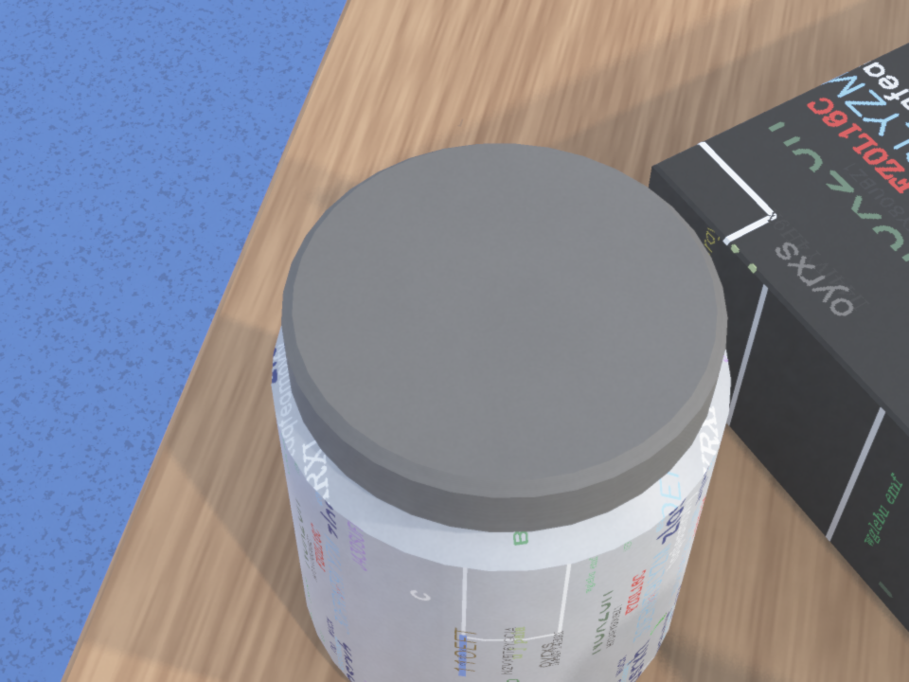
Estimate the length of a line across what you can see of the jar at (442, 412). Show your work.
True size: about 7.9 cm
Edges: (276, 412), (728, 412)
Apparent size = 728 - 276 = 452 px
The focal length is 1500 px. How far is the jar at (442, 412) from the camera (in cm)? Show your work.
Depth = focal length * true size / apparent size = 1500 * 7.9 / 452 = 26.2 cm
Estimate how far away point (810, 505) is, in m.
0.337
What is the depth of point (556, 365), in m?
0.245
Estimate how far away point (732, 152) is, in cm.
33.5
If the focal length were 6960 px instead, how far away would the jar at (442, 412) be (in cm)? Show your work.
Depth = focal length * true size / apparent size = 6960 * 7.9 / 452 = 121.6 cm
